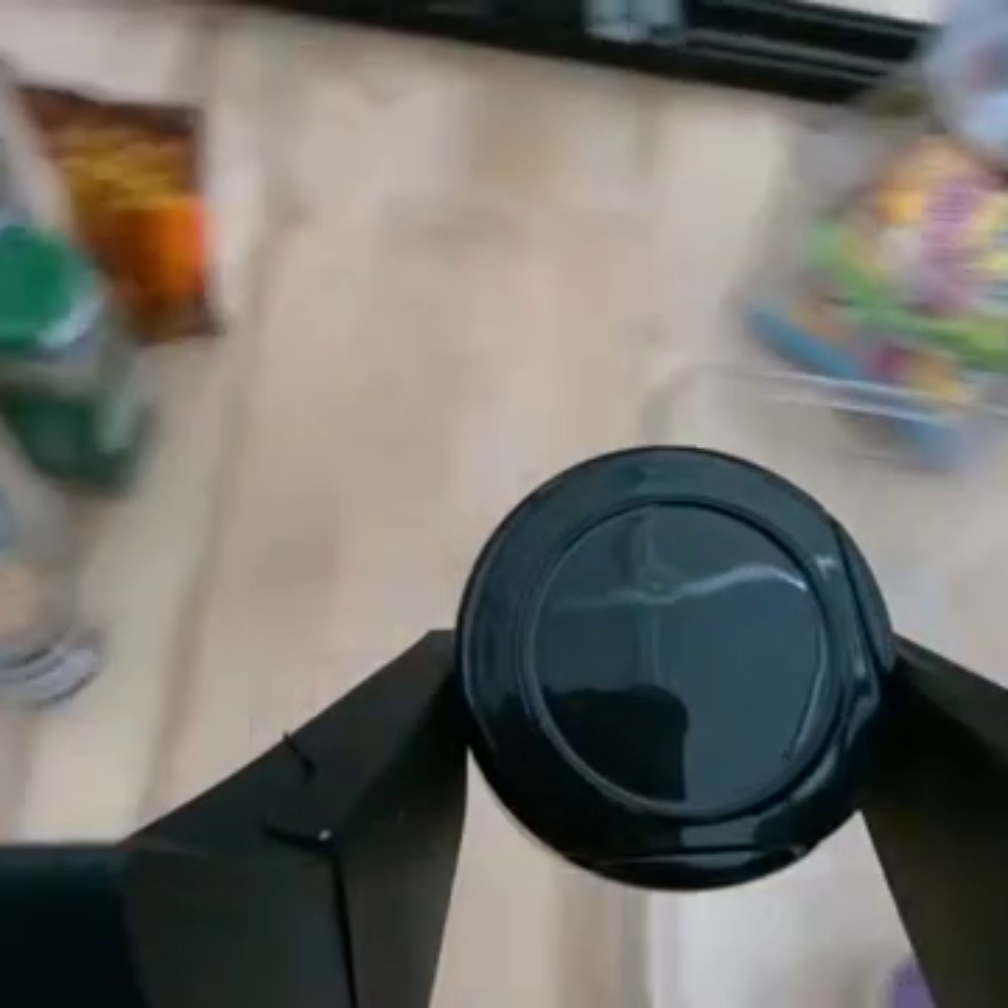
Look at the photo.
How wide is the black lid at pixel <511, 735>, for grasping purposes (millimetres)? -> 43
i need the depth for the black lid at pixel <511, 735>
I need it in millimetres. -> 89
